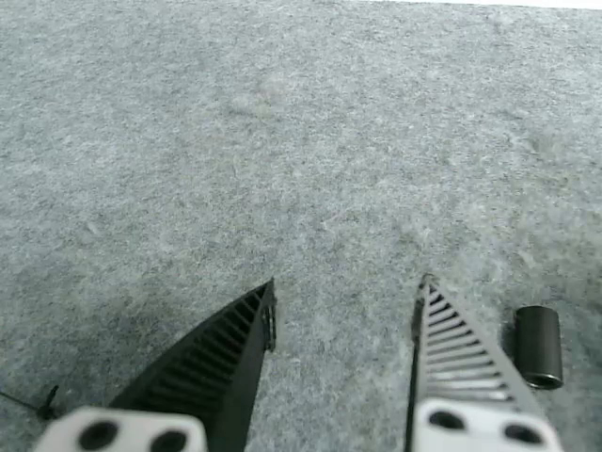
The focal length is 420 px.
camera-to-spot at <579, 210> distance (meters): 0.241
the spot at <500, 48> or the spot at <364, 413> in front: spot at <364, 413>
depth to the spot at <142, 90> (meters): 0.310
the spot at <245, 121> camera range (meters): 0.289
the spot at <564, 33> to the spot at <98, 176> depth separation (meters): 0.090
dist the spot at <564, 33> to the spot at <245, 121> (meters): 0.279
